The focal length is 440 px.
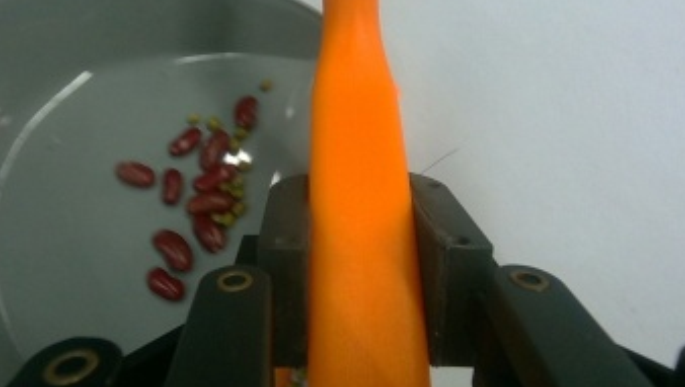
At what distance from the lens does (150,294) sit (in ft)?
0.481

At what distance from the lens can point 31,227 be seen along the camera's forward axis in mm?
150

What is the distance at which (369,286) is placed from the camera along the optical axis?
82 millimetres

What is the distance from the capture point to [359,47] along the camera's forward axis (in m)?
0.123

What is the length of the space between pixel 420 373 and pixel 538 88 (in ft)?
0.583

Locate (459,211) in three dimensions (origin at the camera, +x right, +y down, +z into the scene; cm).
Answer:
(2.3, 0.4, 8.9)

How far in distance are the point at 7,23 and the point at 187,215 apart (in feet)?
0.341

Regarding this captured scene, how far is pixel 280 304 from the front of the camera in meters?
0.077

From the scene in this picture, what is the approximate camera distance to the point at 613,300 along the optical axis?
0.169 m

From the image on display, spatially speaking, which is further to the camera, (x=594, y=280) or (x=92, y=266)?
(x=594, y=280)

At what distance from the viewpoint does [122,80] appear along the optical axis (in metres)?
0.184

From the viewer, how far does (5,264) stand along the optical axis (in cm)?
14.4

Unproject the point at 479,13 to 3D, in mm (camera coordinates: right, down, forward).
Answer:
(71, -94, 232)

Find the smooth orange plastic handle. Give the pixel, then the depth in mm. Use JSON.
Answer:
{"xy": [359, 248], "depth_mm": 86}

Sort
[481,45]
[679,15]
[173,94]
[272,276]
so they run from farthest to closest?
[679,15] > [481,45] > [173,94] > [272,276]

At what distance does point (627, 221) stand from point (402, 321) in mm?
150

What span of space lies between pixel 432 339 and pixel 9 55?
0.651 feet

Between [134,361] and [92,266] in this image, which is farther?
[92,266]
